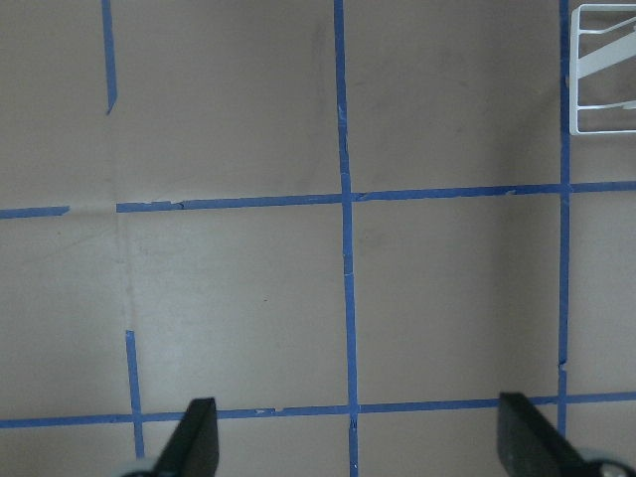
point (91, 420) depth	527mm
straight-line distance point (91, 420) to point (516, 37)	630mm
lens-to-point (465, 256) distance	509mm
